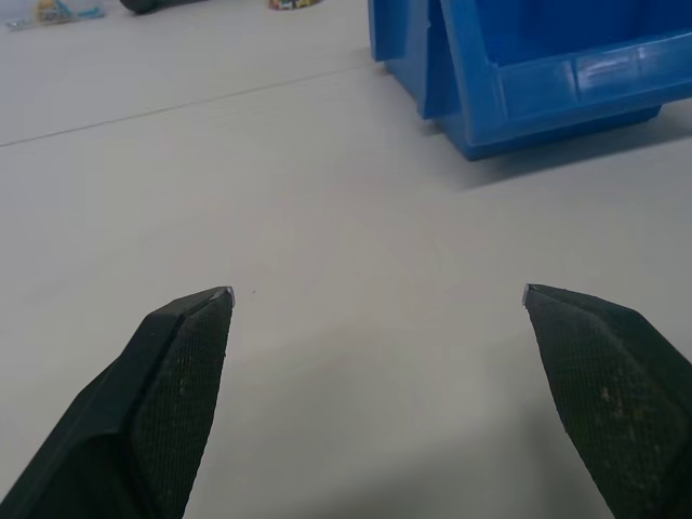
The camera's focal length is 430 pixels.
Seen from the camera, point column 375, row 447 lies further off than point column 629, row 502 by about 0.043 m.
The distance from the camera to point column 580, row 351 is 0.079 m.
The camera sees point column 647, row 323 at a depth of 0.072 m.
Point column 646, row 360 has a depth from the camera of 0.064 m.
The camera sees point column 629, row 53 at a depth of 0.166 m.
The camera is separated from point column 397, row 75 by 0.270 m.
